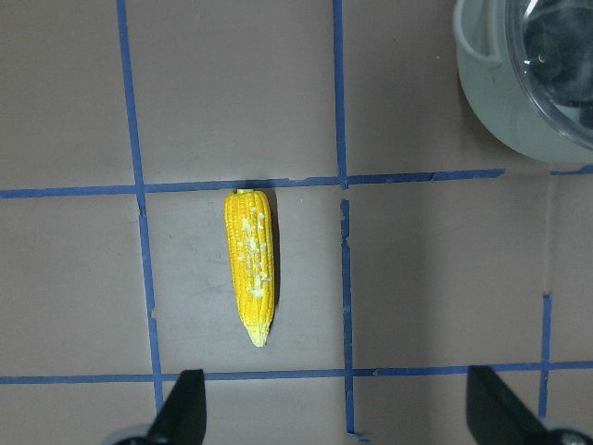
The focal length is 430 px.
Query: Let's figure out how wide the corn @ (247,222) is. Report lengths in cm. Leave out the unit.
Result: 4.6
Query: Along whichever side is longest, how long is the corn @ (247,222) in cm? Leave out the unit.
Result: 18.0
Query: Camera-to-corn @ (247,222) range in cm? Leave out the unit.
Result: 45.6
